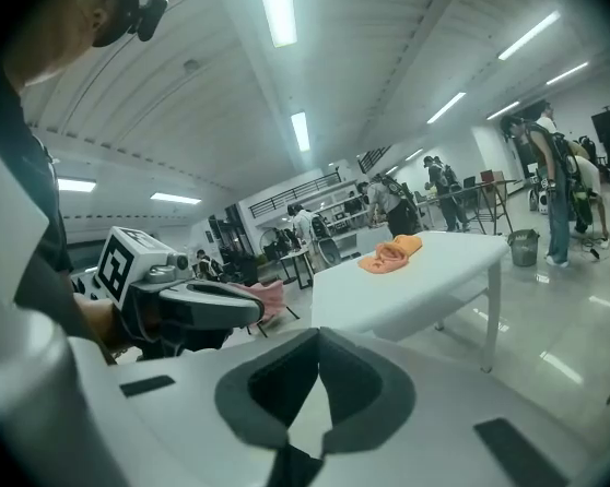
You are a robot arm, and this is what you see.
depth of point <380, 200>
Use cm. 260.9
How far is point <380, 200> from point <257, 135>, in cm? 237.4
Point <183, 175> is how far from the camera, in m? 2.573
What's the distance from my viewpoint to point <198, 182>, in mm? 3064
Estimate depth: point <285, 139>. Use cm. 270.6
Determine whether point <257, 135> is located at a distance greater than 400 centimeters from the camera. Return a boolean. False
